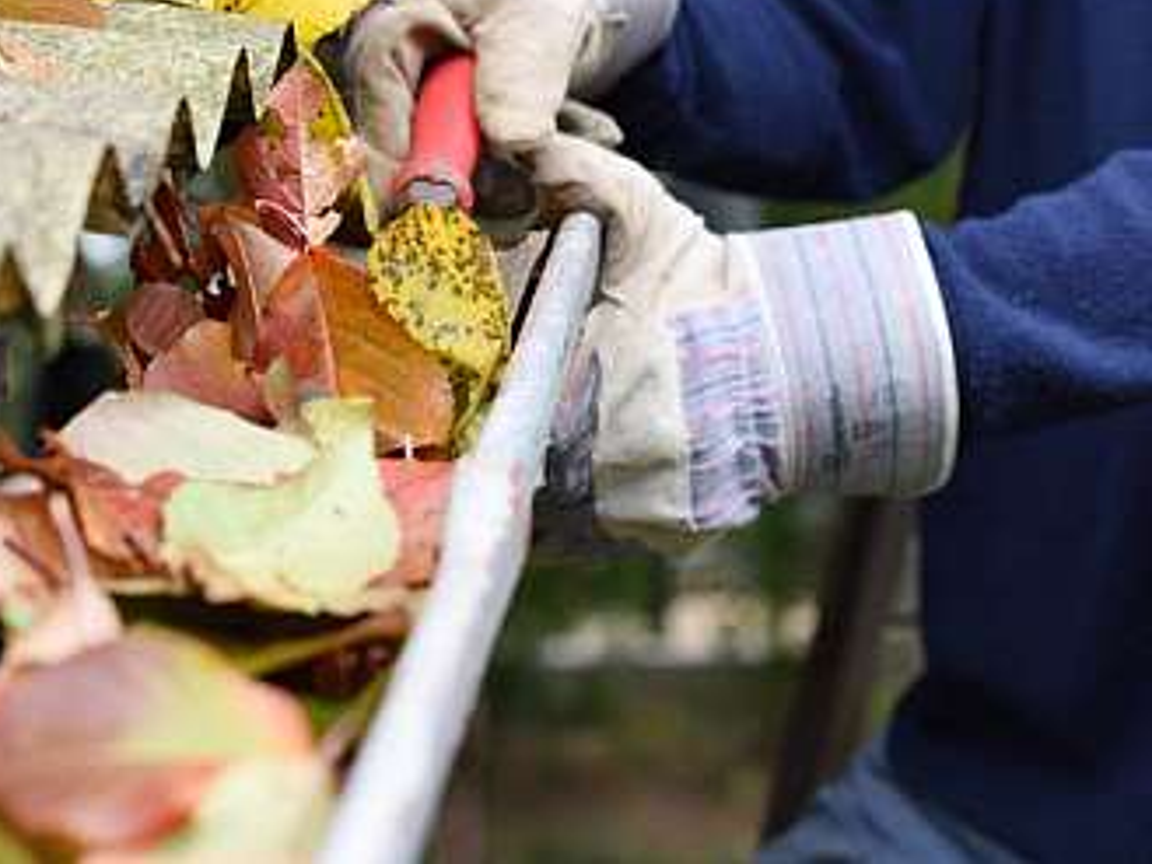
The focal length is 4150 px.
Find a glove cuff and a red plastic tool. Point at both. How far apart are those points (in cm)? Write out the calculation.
Glove cuff: at (852, 358), depth ≈ 172.6 cm
Red plastic tool: at (442, 138), depth ≈ 179.9 cm
Difference in the image plane ≈ 18.9 cm
Depth difference = 179.9 - 172.6 = 7.3 cm
Distance = √(difference in the image plane² + depth difference²) = √(18.9² + 7.3²) = 20.3 cm
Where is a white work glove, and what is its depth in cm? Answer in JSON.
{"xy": [744, 362], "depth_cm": 171.0}
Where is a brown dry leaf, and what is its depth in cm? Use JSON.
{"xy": [120, 743], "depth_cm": 124.8}
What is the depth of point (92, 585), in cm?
135.9
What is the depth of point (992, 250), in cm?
179.5
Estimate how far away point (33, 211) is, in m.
1.374
